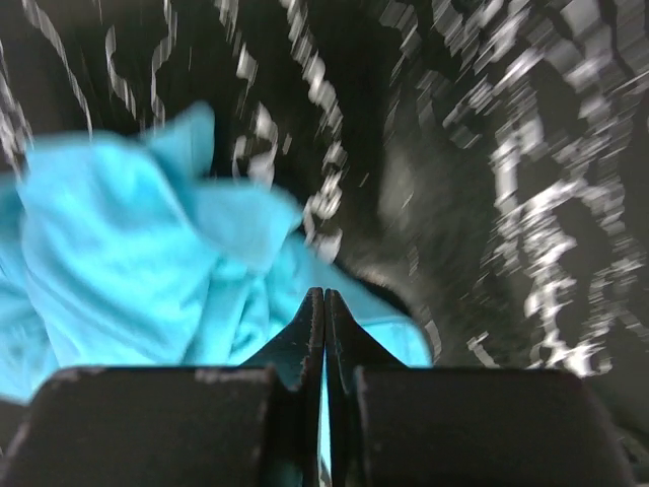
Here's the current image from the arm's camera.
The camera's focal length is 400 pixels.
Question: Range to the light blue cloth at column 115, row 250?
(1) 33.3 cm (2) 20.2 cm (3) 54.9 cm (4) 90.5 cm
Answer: 2

